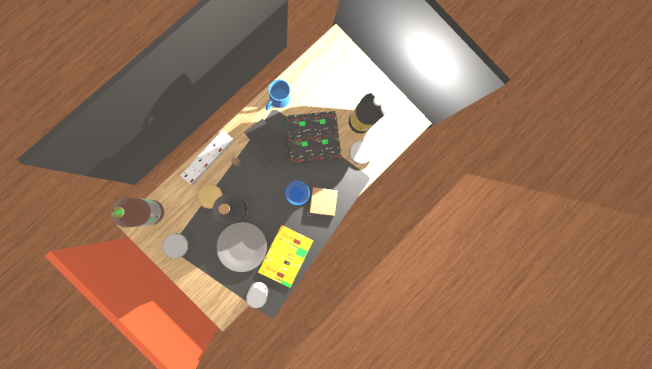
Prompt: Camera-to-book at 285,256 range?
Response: I'd say 1.50 metres.

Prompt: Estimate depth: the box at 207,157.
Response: Approximately 1.47 metres.

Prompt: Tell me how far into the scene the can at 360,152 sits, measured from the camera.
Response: It's roughly 1.53 metres from the lens.

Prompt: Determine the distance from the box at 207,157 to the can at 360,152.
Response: About 0.54 metres apart.

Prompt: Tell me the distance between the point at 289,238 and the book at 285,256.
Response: It's about 0.06 metres.

